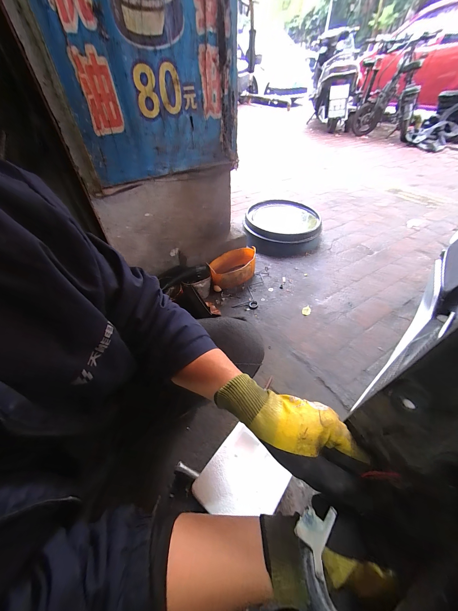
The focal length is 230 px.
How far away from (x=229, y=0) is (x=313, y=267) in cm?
89.7

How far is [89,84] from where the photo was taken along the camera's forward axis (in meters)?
0.515

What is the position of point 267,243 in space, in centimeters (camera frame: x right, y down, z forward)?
(19.3, -31.6, 114.8)

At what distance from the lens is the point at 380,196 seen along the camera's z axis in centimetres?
160.2

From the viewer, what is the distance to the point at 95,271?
0.747 feet

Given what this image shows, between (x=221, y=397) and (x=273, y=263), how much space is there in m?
0.938

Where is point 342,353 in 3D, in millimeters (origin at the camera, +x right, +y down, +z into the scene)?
(399, 167, 791)

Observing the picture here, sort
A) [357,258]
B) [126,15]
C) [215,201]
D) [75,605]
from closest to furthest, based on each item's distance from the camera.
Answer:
[75,605] < [126,15] < [215,201] < [357,258]

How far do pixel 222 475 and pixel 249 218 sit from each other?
113.8 centimetres

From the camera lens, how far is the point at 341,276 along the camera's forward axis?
1.063 m

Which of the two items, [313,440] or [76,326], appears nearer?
[76,326]

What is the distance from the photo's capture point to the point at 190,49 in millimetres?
584

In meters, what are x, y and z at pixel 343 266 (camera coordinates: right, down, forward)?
(0.564, -0.195, 1.116)

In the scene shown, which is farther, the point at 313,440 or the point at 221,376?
the point at 221,376

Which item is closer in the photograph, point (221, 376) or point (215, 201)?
point (221, 376)

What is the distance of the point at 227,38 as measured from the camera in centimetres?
59.6

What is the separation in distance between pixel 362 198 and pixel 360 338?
127.1 centimetres

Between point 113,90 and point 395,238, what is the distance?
1435mm

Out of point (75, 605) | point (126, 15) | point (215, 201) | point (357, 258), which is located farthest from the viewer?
point (357, 258)

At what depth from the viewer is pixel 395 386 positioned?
137mm

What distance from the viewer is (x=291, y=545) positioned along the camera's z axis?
23.9 cm

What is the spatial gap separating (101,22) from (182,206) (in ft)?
1.398

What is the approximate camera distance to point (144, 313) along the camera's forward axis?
310 mm
